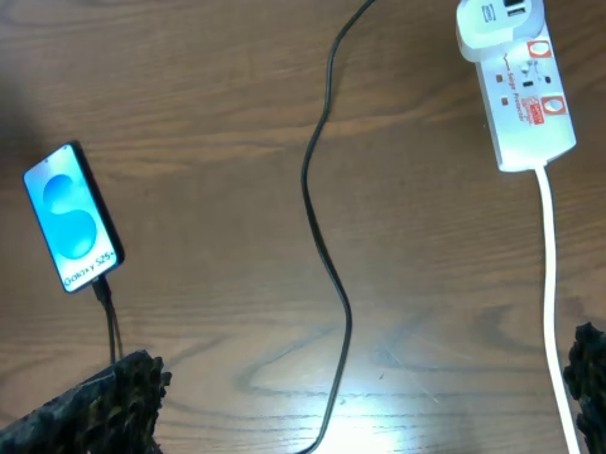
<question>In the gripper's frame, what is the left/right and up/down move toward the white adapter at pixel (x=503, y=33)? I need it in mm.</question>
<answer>124 right, 76 up</answer>
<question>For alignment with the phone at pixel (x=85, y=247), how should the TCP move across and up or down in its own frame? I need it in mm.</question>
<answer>285 left, 131 down</answer>
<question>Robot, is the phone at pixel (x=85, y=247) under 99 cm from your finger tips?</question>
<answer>Yes.</answer>
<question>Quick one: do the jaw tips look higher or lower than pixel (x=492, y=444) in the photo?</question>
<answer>Higher.</answer>
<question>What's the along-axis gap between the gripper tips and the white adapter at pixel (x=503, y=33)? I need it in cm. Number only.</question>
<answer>30.1</answer>
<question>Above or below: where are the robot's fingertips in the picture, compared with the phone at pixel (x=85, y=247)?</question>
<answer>Below.</answer>
